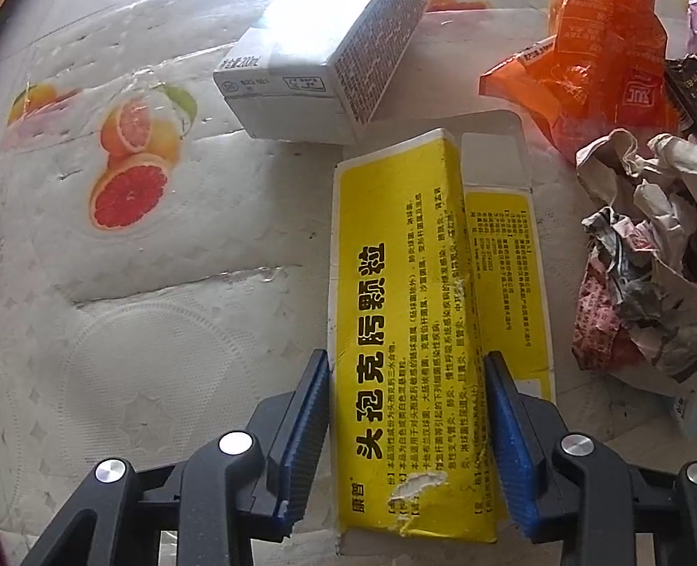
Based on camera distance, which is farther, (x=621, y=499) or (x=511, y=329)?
(x=511, y=329)

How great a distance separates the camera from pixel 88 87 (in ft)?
0.65

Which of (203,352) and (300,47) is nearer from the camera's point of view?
(300,47)

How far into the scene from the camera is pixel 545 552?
119 mm

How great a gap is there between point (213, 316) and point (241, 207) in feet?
0.15

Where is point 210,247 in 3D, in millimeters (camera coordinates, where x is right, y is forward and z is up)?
(-54, 162, 13)

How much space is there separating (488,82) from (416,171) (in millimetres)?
66

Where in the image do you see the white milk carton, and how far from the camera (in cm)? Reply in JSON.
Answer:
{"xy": [323, 45], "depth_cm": 12.6}

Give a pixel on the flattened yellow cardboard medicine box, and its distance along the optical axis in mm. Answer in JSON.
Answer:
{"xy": [399, 317], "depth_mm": 108}

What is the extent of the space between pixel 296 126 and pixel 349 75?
3.1 cm

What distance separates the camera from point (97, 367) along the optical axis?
0.15 m

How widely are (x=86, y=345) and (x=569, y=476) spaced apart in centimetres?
17.2

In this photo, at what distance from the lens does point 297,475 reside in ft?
0.27

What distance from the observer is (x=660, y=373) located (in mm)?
110

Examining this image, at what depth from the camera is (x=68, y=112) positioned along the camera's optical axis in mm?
192

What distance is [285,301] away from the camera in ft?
0.51

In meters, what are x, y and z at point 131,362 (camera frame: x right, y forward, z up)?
(-0.085, 0.150, -0.031)

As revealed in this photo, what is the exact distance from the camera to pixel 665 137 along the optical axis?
9.5 cm

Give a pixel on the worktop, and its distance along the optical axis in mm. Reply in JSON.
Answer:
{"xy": [141, 317], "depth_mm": 155}

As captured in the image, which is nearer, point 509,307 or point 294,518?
point 294,518
